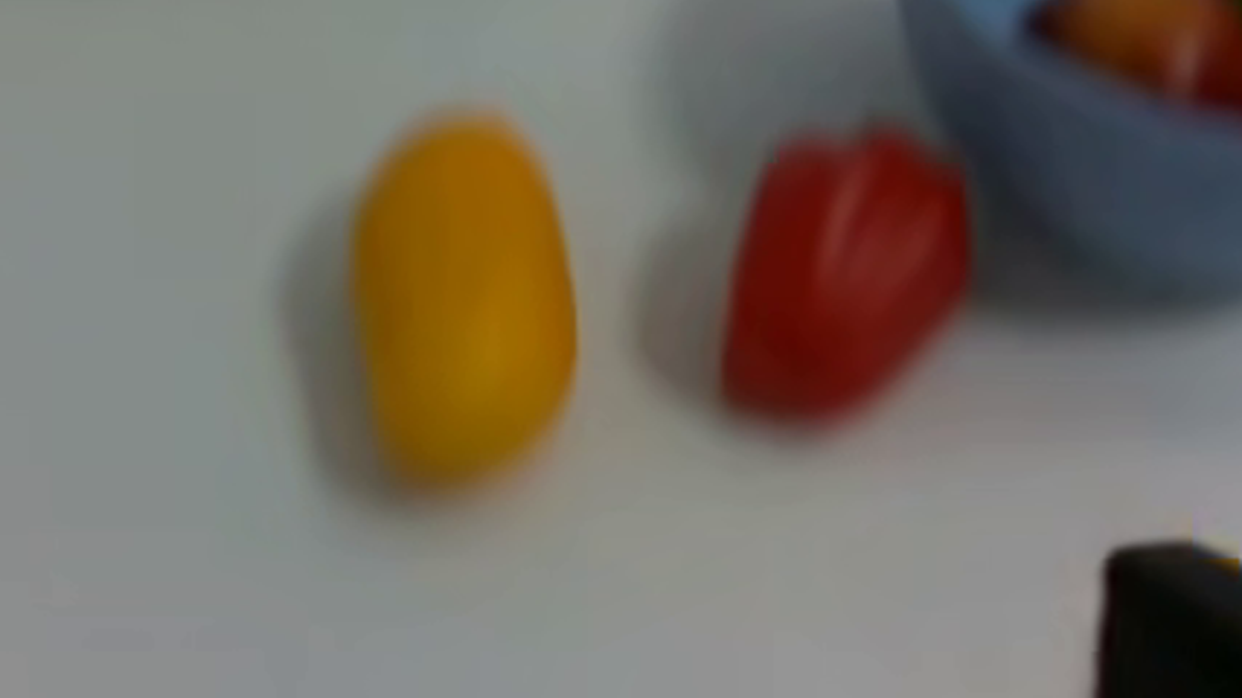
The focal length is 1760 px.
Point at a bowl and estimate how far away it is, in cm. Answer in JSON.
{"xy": [1100, 161], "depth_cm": 42.0}
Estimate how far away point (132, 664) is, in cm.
41.5
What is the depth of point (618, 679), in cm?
41.3
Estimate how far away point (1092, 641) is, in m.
0.432
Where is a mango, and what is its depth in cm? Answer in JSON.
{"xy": [463, 298], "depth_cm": 42.4}
